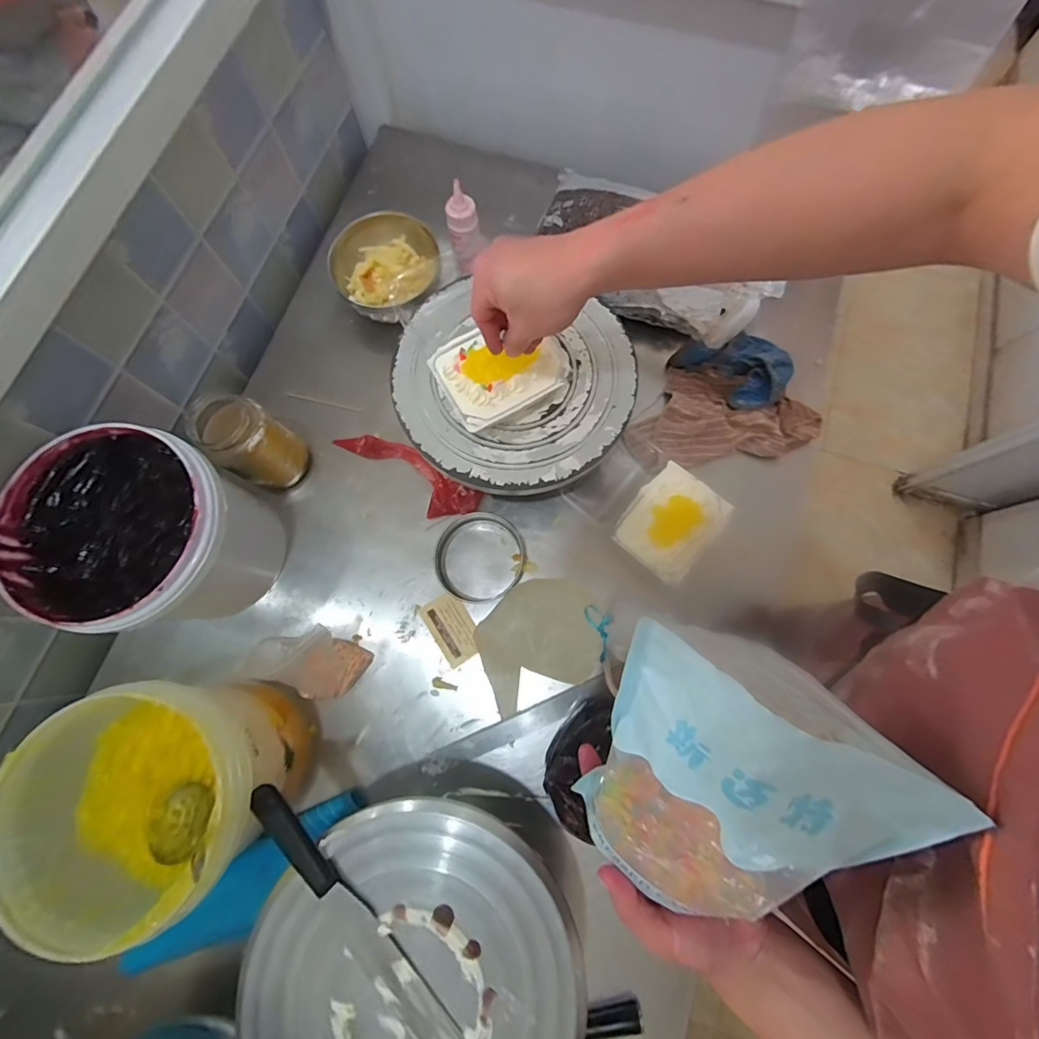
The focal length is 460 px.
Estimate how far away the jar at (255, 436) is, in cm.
59.4
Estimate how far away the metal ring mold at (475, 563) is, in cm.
60.2
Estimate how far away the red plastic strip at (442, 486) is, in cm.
64.4
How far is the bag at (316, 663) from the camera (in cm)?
54.9
